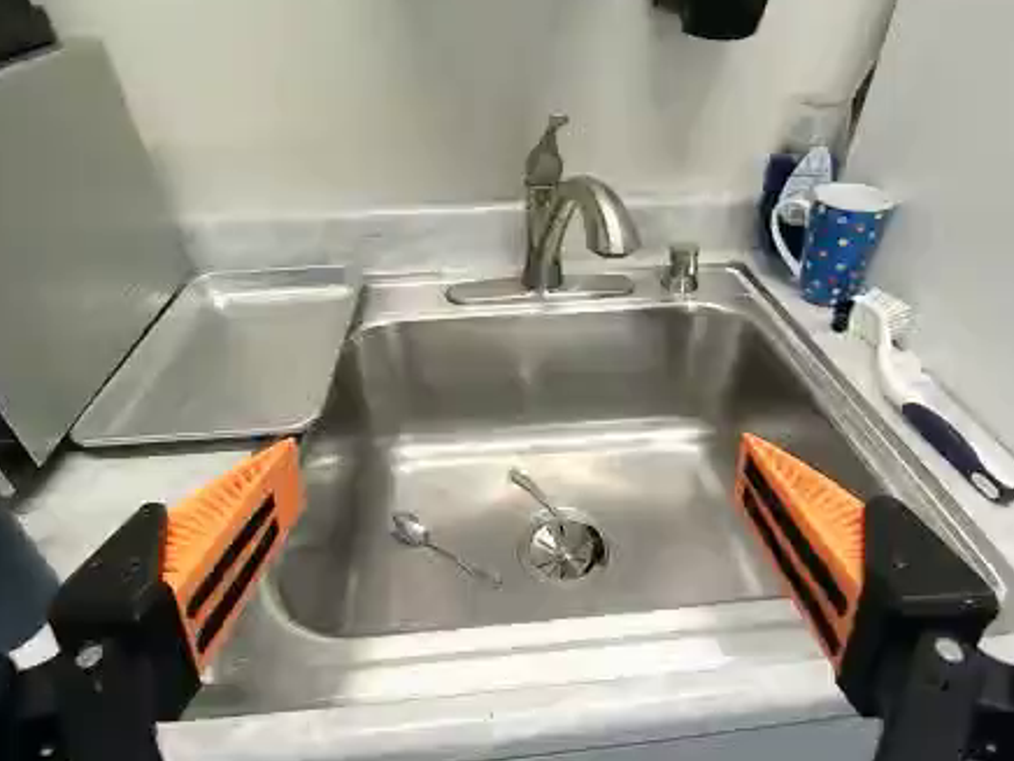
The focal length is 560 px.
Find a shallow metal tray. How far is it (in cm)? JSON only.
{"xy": [238, 359], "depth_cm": 66.5}
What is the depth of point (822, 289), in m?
0.730
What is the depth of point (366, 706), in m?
0.381
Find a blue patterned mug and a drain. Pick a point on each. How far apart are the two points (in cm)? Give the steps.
Blue patterned mug: pixel (852, 210), depth ≈ 66.3 cm
Drain: pixel (563, 548), depth ≈ 69.8 cm
Difference across the image ≈ 53.9 cm
Depth difference = 69.8 - 66.3 = 3.5 cm
Distance = √(difference across the image² + depth difference²) = √(53.9² + 3.5²) = 54.0 cm
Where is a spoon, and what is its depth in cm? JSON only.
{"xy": [412, 534], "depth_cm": 69.5}
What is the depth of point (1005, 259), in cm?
52.9
